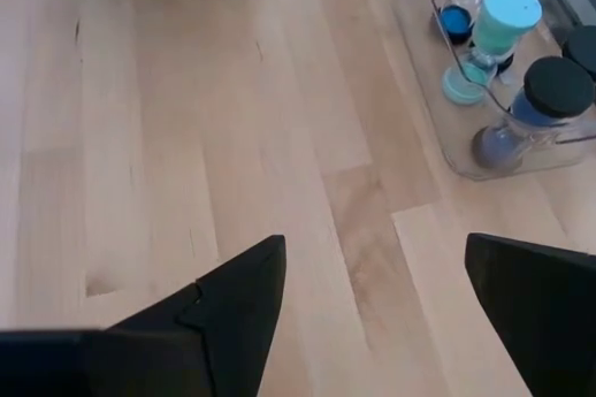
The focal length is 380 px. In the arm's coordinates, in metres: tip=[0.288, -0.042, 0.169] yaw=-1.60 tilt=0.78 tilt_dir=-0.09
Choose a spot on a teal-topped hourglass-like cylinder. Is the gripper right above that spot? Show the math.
Teal-topped hourglass-like cylinder: pixel (510, 15)
Spot straight below the gripper: (343, 315)
Offset right in the picture ≈ 0.115 m
Offset up in the picture ≈ 0.200 m
Picture right, in the arm's axes = (cos(yaw), sin(yaw)) = (cos(-1.60), sin(-1.60)) = (-0.029, -1.000)
Picture up, in the arm's axes = (-sin(yaw), cos(yaw)) = (1.000, -0.029)
Move = offset right × picture right + offset up × picture up = 0.115 × (-0.029, -1.000) + 0.200 × (1.000, -0.029) = (0.197, -0.121) m
Target = tip + move = (0.288, -0.042) + (0.197, -0.121) = (0.485, -0.163) m
Distance to move = √(0.197² + (-0.121)²) = 0.231 m
Lined up (within 0.02 m)? 0.231 ≥ 0.02, so no
